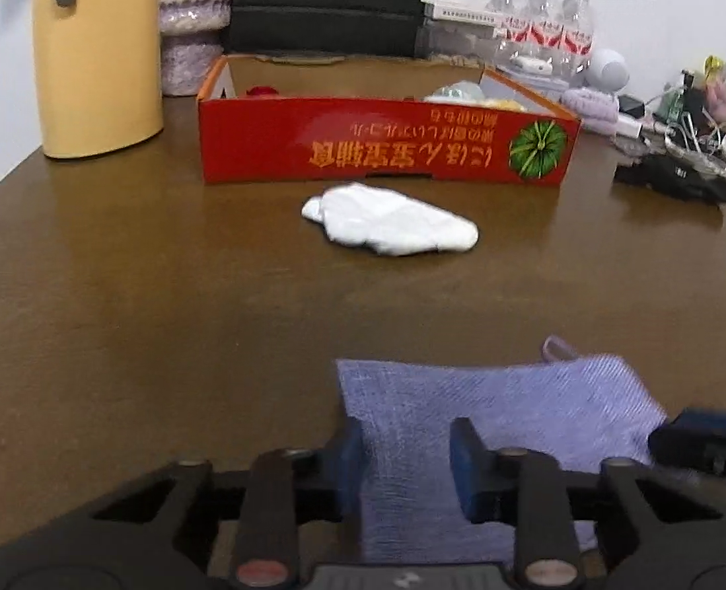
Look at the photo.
I'm wondering how far point (183, 433) is from point (74, 257). In cm, please. Just the number.
16.9

Say which is more distant from the camera: point (74, 257) or point (151, 350).
point (74, 257)

In this photo, does point (461, 168) lie less than 73 centimeters from the point the shot was taken from? (Y/N)
Y

What depth does the camera see point (268, 396) at? In cm, please. Just the number.
20.3

